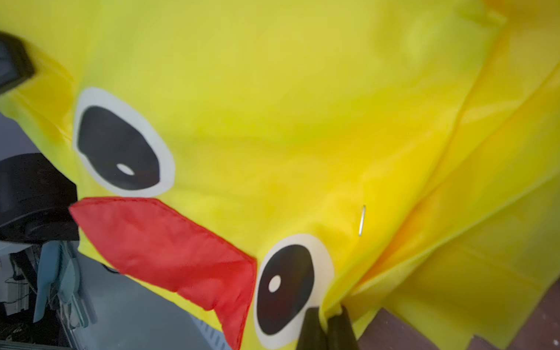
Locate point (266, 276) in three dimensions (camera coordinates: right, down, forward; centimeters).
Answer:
(-0.7, 5.4, 14.1)

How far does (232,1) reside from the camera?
0.317 ft

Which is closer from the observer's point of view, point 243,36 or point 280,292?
point 243,36

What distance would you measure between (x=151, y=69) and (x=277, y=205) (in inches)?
3.24

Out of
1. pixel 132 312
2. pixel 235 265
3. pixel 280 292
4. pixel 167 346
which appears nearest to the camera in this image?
pixel 280 292

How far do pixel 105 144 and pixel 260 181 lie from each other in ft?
0.27

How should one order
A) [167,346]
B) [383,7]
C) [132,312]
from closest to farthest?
[383,7] < [167,346] < [132,312]

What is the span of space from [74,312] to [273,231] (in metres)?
0.71

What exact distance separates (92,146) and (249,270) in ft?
0.36

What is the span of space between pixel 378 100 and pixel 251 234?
102mm

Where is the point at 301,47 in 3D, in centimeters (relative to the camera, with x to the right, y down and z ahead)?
(0.9, -4.4, 9.4)

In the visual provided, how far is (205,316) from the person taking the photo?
191 mm

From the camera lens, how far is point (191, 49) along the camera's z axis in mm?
108

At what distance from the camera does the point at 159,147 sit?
0.447 ft

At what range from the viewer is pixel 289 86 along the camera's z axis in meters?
0.10

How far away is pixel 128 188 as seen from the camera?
6.31 inches

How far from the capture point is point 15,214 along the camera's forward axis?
285 mm

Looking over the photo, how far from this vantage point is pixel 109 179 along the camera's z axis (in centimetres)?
15.8

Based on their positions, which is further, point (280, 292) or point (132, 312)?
point (132, 312)

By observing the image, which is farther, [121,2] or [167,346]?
[167,346]

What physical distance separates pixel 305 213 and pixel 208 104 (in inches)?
2.68

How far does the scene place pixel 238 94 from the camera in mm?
110

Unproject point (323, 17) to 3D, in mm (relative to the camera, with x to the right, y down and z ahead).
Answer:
(16, -52, 87)
